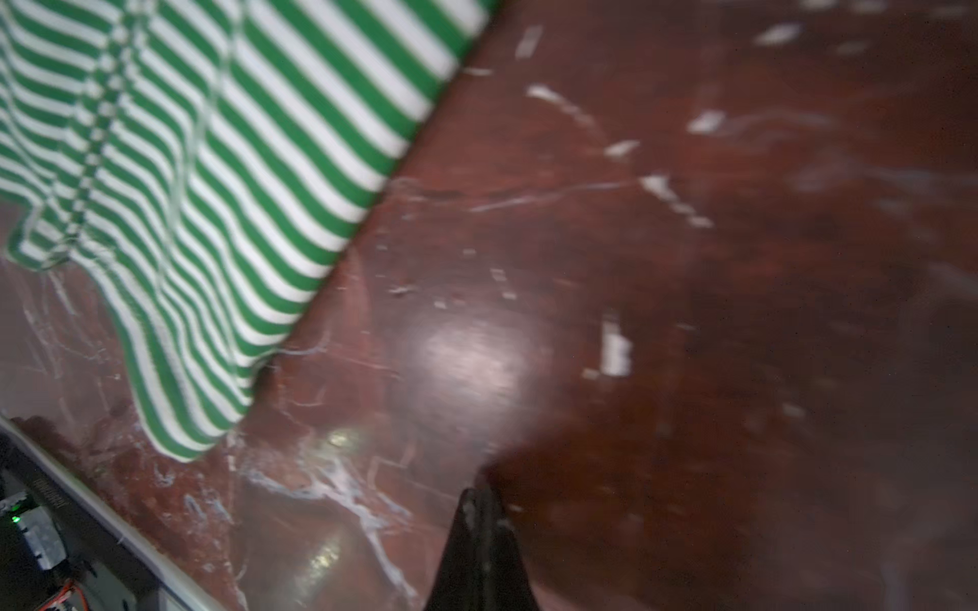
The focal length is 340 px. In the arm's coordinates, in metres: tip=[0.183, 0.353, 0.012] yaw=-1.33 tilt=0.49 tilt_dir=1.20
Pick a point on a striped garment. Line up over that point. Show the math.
Striped garment: at (209, 128)
Going straight down, the gripper lands at: (478, 493)
Offset right in the image ≈ -0.072 m
Offset up in the image ≈ 0.095 m
Image right, in the arm's axes = (cos(yaw), sin(yaw)) = (cos(-1.33), sin(-1.33)) = (0.238, -0.971)
Image up, in the arm's axes = (-sin(yaw), cos(yaw)) = (0.971, 0.238)
Move = offset right × image right + offset up × image up = -0.072 × (0.238, -0.971) + 0.095 × (0.971, 0.238) = (0.075, 0.093) m
New position = tip + move = (0.183, 0.353) + (0.075, 0.093) = (0.258, 0.446) m
Distance to move = √(0.075² + 0.093²) = 0.119 m
Lined up already (within 0.02 m)? 0.119 ≥ 0.02, so no
